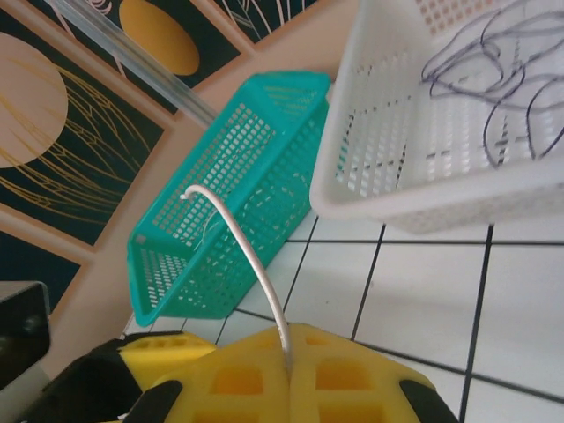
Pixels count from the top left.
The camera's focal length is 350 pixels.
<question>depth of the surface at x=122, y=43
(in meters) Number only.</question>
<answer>0.738</answer>
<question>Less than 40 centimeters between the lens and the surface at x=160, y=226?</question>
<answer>no</answer>
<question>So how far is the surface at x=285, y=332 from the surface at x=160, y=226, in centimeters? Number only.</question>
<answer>54.2</answer>
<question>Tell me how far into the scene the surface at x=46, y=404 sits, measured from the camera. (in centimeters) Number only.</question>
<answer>17.2</answer>
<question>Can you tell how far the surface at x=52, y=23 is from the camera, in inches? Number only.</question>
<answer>26.7</answer>
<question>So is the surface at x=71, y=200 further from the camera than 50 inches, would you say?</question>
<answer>no</answer>
